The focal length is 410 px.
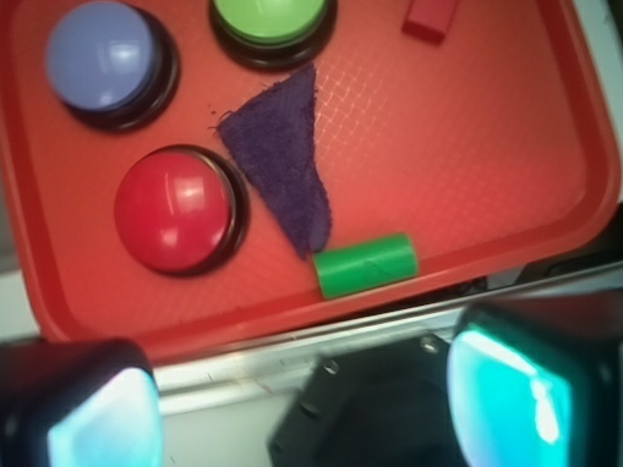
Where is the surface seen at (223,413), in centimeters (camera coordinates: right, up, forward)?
(-5.8, -11.9, 26.5)

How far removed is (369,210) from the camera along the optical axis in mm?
271

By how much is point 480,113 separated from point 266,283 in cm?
18.7

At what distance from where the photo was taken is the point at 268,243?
27.0 centimetres

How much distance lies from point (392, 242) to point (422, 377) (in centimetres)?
8.2

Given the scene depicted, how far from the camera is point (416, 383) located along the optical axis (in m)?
0.232

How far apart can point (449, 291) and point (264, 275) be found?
123mm

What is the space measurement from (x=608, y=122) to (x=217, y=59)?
0.276 metres

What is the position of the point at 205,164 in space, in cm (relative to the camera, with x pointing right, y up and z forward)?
(-6.5, 4.2, 24.6)

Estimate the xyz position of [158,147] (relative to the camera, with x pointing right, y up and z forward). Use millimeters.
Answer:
(-104, 58, 270)

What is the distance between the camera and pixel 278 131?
25.5cm

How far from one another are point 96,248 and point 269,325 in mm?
129

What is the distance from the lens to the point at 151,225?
241 millimetres

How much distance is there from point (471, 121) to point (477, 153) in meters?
0.022

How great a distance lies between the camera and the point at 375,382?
237 millimetres

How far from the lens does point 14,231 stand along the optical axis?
0.258 metres

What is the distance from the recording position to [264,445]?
26.5cm

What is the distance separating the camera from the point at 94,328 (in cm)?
26.9
